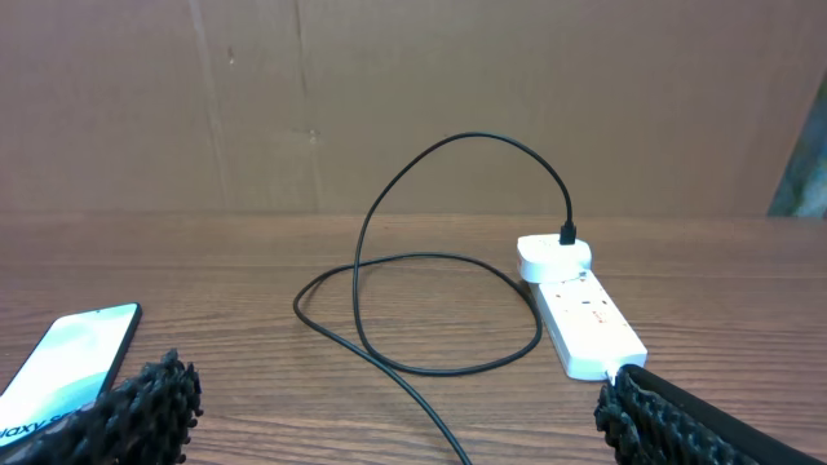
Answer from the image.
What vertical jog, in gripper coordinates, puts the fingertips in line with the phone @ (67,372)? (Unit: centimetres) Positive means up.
-17.7

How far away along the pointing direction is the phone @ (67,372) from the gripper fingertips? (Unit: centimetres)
18.8

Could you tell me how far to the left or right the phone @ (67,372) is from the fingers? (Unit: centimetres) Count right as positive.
-28.3

